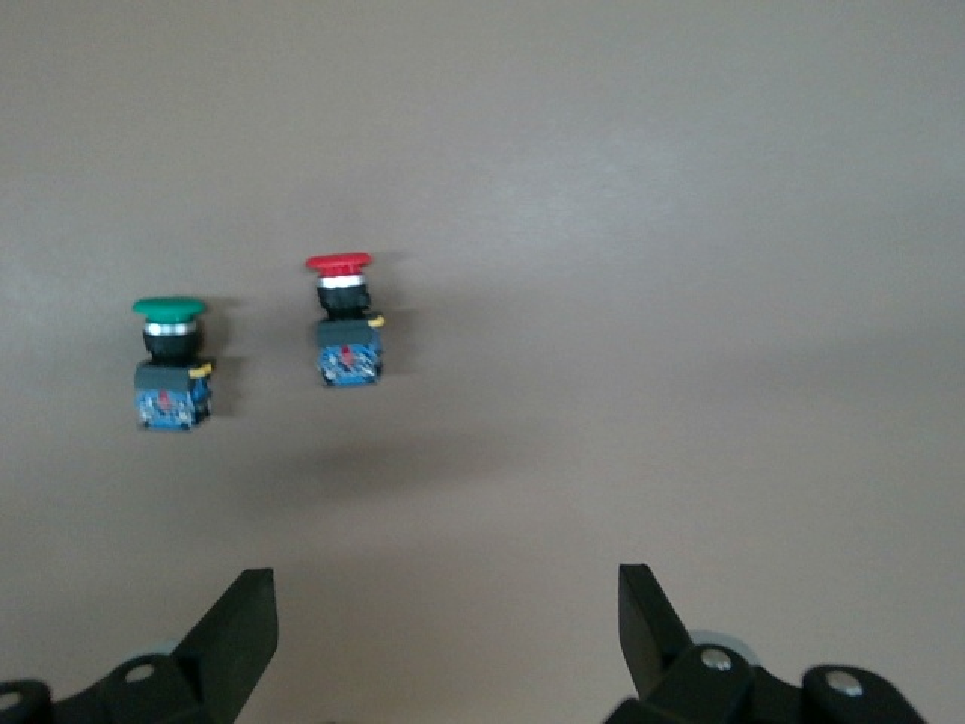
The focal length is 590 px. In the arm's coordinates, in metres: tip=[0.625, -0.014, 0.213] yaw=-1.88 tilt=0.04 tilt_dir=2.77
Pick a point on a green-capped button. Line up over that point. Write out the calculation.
Green-capped button: pixel (162, 309)
Where the gripper would land: (467, 400)
Gap right in the image ≈ -0.179 m
Gap up in the image ≈ 0.065 m
Image right, in the arm's axes = (cos(yaw), sin(yaw)) = (cos(-1.88), sin(-1.88)) = (-0.304, -0.953)
Image up, in the arm's axes = (-sin(yaw), cos(yaw)) = (0.953, -0.304)
Move = gap right × image right + gap up × image up = -0.179 × (-0.304, -0.953) + 0.065 × (0.953, -0.304) = (0.116, 0.151) m
Goal = tip + move = (0.625, -0.014) + (0.116, 0.151) = (0.741, 0.137) m
Distance to move = √(0.116² + 0.151²) = 0.190 m
Lined up already (within 0.02 m)? 0.190 ≥ 0.02, so no
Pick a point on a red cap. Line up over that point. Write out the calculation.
Red cap: pixel (336, 264)
Where the gripper would land: (467, 400)
Gap right in the image ≈ -0.075 m
Gap up in the image ≈ 0.089 m
Image right, in the arm's axes = (cos(yaw), sin(yaw)) = (cos(-1.88), sin(-1.88)) = (-0.304, -0.953)
Image up, in the arm's axes = (-sin(yaw), cos(yaw)) = (0.953, -0.304)
Move = gap right × image right + gap up × image up = -0.075 × (-0.304, -0.953) + 0.089 × (0.953, -0.304) = (0.108, 0.044) m
Goal = tip + move = (0.625, -0.014) + (0.108, 0.044) = (0.733, 0.030) m
Distance to move = √(0.108² + 0.044²) = 0.117 m
Lined up already (within 0.02 m)? 0.117 ≥ 0.02, so no
